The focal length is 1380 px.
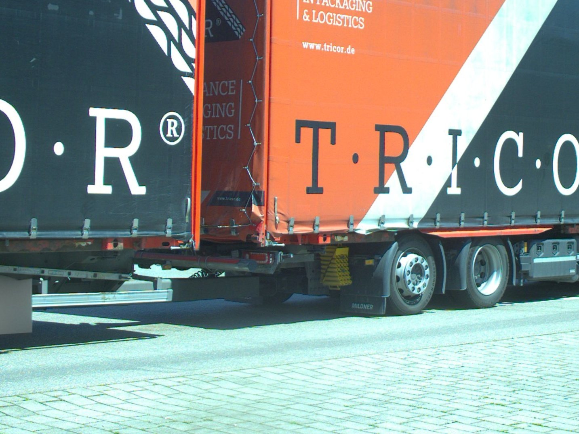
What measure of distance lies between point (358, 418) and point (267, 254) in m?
5.93

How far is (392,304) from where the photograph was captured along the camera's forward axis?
581 inches

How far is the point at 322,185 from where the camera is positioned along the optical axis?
13.7 metres

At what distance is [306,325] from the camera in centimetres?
1427

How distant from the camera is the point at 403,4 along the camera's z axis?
14584 millimetres

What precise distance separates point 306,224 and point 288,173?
0.56 metres

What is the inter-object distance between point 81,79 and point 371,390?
4157 millimetres

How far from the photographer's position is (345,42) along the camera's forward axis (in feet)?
45.8

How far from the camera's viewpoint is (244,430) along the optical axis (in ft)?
24.7

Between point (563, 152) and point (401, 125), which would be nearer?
point (401, 125)

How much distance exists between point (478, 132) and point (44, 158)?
19.8 feet

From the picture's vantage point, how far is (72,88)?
11526 millimetres

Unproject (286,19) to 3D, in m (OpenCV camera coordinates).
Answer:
(-0.03, -1.89, 13.30)

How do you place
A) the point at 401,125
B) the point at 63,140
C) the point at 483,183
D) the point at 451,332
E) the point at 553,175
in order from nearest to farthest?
the point at 63,140 < the point at 451,332 < the point at 401,125 < the point at 483,183 < the point at 553,175

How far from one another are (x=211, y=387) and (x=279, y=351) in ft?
9.35

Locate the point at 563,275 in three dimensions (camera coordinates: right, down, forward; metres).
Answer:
(3.38, 0.72, 17.03)

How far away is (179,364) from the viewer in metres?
10.8

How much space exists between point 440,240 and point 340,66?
257 cm

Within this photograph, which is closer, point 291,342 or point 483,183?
point 291,342

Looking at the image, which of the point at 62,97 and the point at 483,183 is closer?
the point at 62,97

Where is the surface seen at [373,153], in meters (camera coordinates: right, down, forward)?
(0.88, -0.66, 14.33)

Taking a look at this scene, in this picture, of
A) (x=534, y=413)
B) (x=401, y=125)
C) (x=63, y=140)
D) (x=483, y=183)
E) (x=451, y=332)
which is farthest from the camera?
(x=483, y=183)

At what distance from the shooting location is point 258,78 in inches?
517
